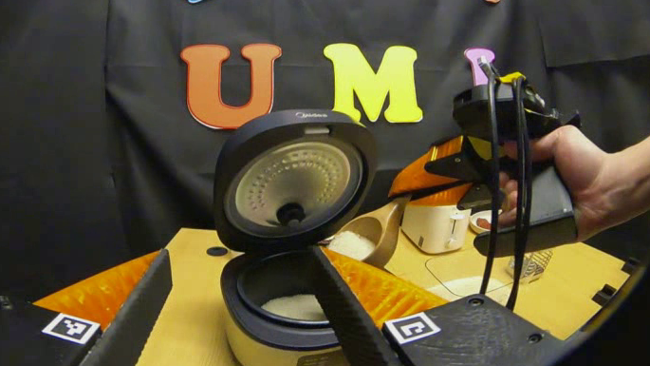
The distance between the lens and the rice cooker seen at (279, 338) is 26.9cm.
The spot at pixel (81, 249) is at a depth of 66.0cm.
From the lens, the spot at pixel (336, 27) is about 84.0cm away.
